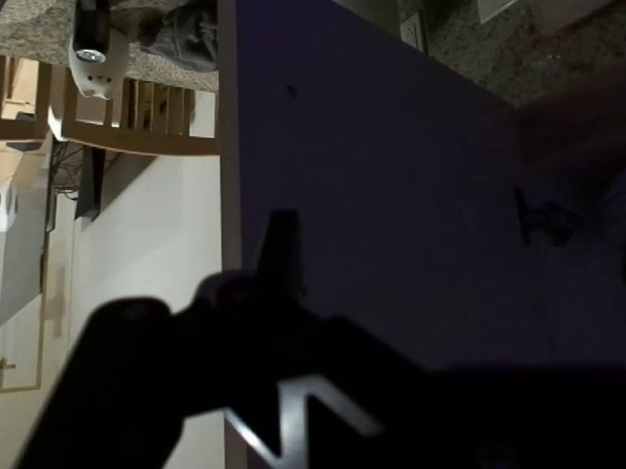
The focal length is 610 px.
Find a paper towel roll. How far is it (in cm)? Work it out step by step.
Location: (6, 201)
Edge pixels: (5, 182), (5, 231)
Apparent size = 231 − 182 = 49 px
Real size ≈ 27.6 cm
Distance = focal length × real size ÷ apparent size = 610 × 27.6 ÷ 49 = 343.6 cm
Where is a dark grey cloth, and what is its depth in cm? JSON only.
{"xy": [178, 37], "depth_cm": 122.2}
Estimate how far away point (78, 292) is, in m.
3.639
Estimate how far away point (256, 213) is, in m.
0.335
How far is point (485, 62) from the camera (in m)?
1.086
